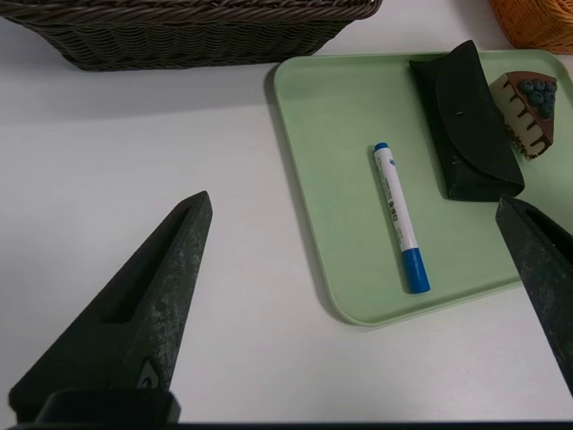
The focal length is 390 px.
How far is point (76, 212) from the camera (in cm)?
29.6
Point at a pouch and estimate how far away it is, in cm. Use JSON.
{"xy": [466, 125], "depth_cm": 37.8}
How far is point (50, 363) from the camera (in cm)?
6.4
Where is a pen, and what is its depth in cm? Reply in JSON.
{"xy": [398, 215], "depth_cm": 34.6}
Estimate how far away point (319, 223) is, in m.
0.34
